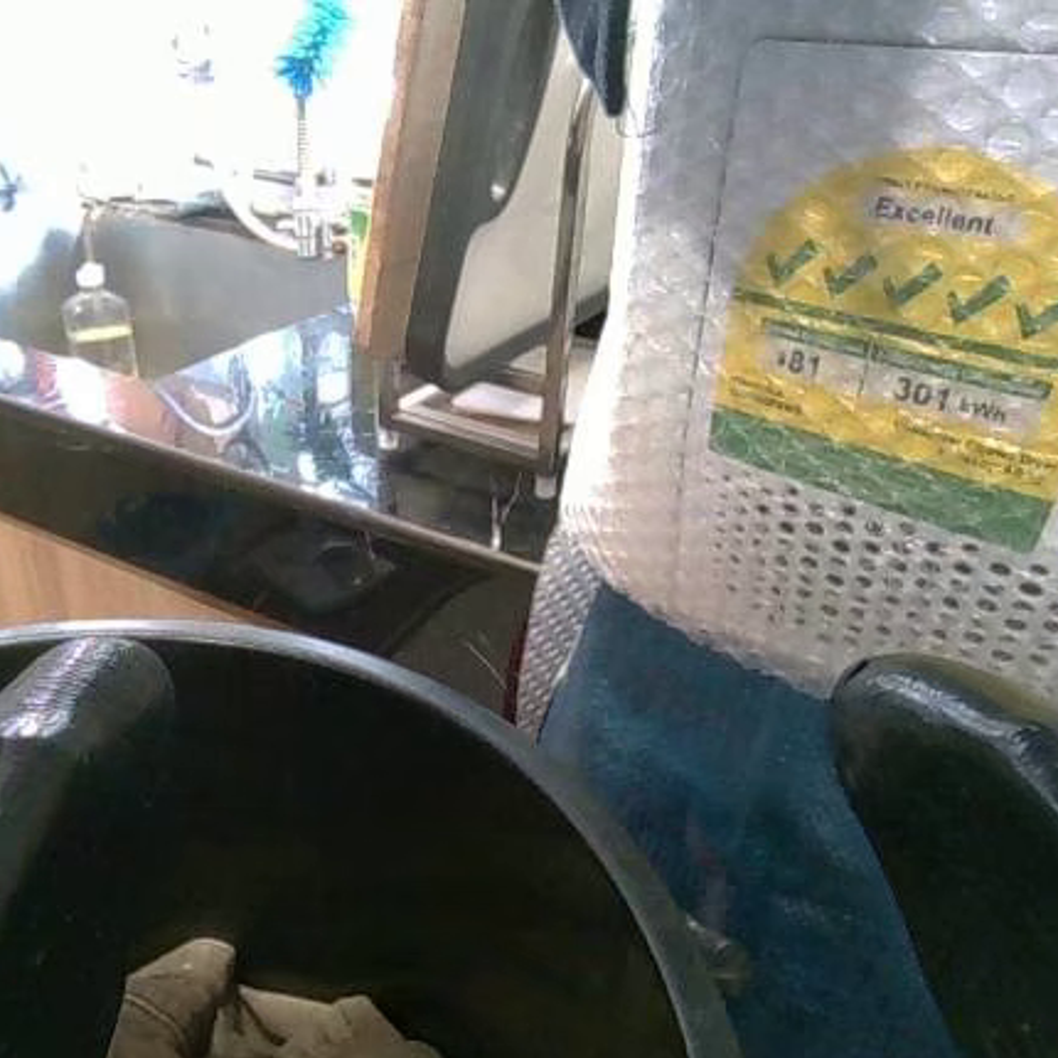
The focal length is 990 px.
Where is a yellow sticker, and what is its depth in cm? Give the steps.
Location: (921, 338)
Endpoints: (866, 499), (980, 156)
Span in the image = √((980 − 866)² + (499 − 156)²) = 361 px
Physical span ≈ 8.2 cm
Distance = focal length × physical span ÷ span in the image = 990 × 8.2 ÷ 361 = 22.5 cm
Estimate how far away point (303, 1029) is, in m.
0.335
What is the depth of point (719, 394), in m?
0.264
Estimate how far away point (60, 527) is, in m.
0.741
